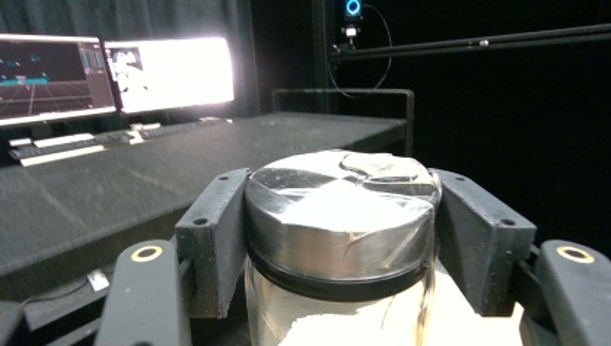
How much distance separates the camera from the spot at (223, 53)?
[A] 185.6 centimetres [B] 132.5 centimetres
A
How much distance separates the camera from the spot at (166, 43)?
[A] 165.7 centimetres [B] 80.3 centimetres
A
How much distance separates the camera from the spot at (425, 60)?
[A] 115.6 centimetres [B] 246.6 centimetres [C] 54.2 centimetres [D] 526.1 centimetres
A
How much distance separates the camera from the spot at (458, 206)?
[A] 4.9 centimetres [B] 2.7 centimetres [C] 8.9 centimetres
C
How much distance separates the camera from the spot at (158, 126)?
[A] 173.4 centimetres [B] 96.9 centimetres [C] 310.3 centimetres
A
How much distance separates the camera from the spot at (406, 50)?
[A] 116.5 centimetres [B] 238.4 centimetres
A
